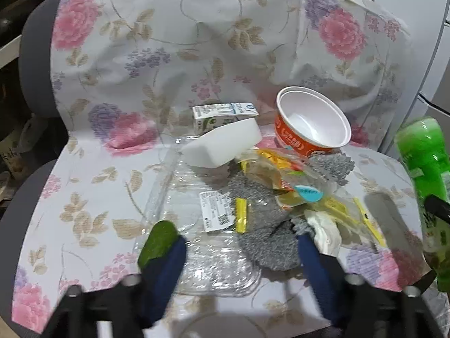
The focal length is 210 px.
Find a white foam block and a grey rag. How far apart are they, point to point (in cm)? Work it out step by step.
White foam block: pixel (222, 147), depth ≈ 21.5 cm
Grey rag: pixel (267, 230), depth ≈ 19.5 cm
Gap across the image ≈ 9.2 cm
Depth gap = 21.5 - 19.5 = 2.0 cm
Straight-line distance = √(gap across the image² + depth gap²) = √(9.2² + 2.0²) = 9.4 cm
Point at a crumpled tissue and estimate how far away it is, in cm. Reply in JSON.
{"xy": [325, 230], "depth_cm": 18.2}
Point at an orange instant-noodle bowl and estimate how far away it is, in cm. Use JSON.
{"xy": [311, 126], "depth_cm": 41.1}
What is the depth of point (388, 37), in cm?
29.2
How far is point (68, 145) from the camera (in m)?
0.322
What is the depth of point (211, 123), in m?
0.341
